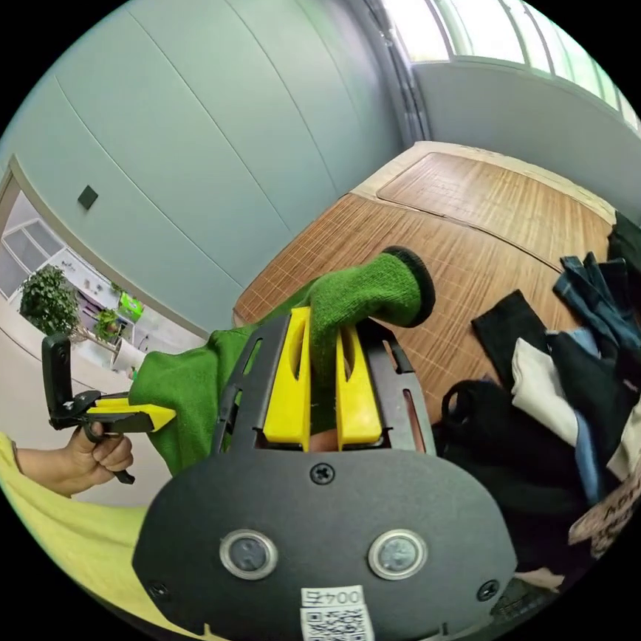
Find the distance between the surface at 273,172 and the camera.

About 123 centimetres from the camera.

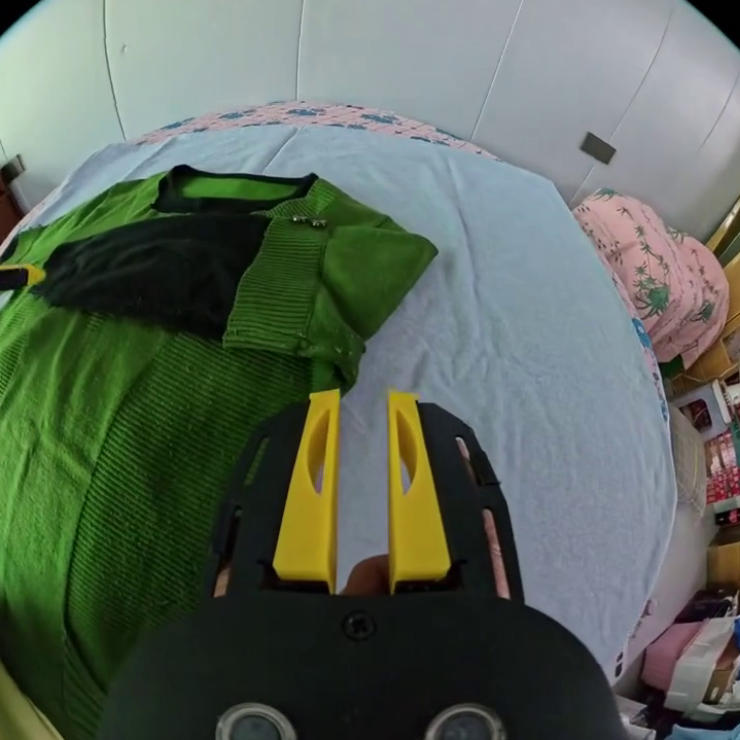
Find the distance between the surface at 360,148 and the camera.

About 42 centimetres from the camera.

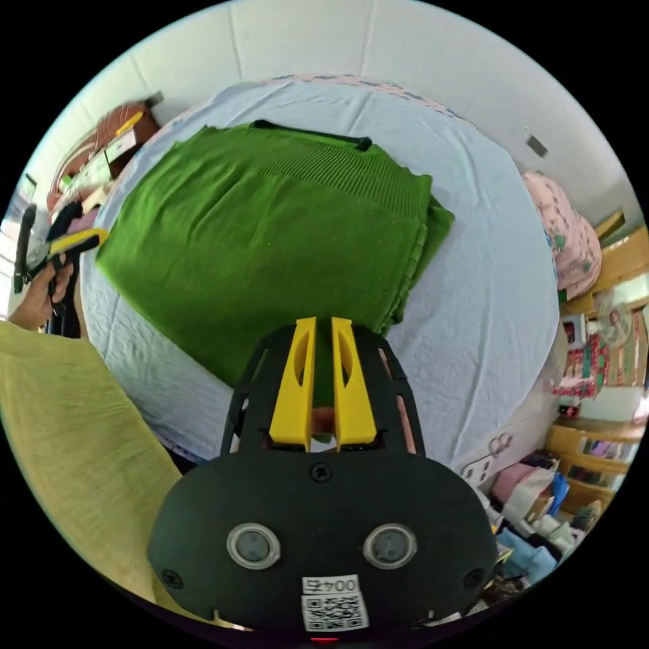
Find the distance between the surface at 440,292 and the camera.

About 23 centimetres from the camera.

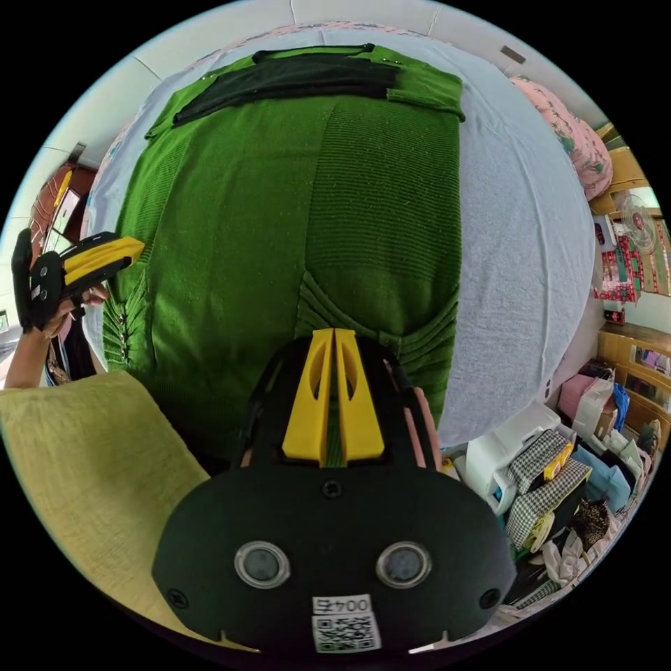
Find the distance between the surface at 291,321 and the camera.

About 19 centimetres from the camera.

